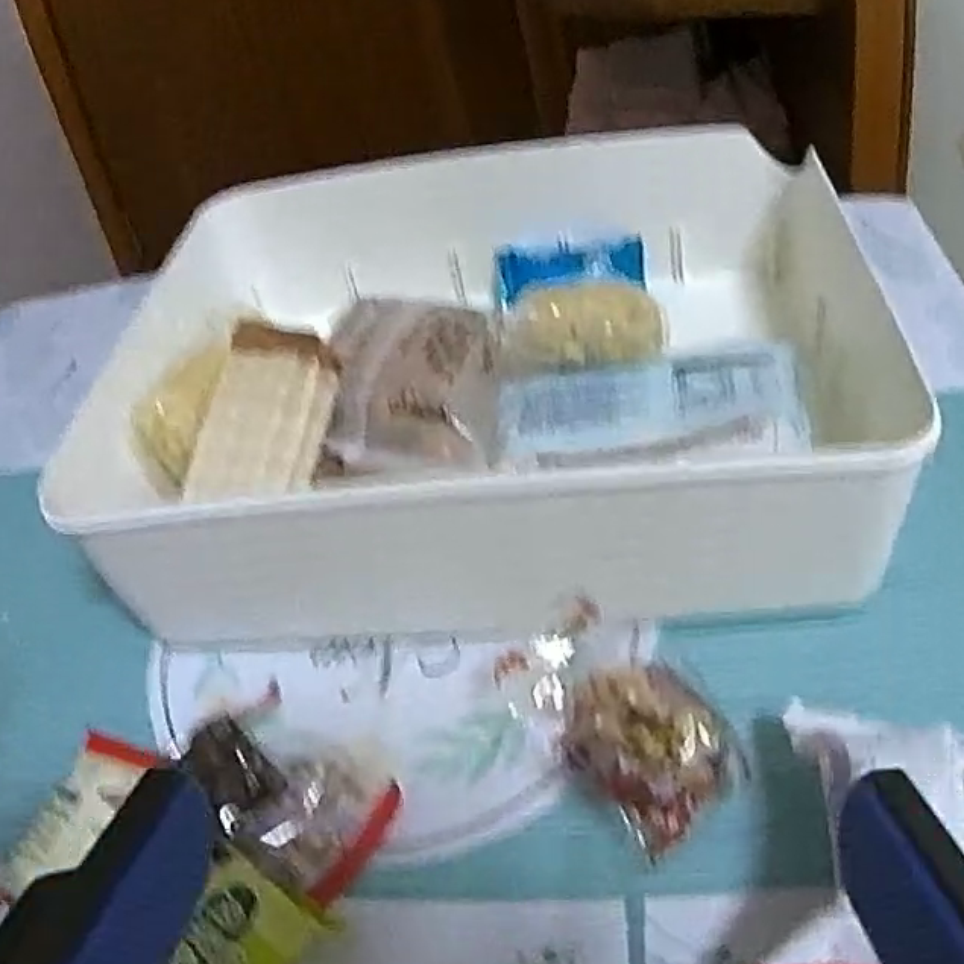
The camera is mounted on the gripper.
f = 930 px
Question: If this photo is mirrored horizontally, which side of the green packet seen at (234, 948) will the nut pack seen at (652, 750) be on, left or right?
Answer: left

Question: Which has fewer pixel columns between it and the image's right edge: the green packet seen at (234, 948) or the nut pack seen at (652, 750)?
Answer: the nut pack

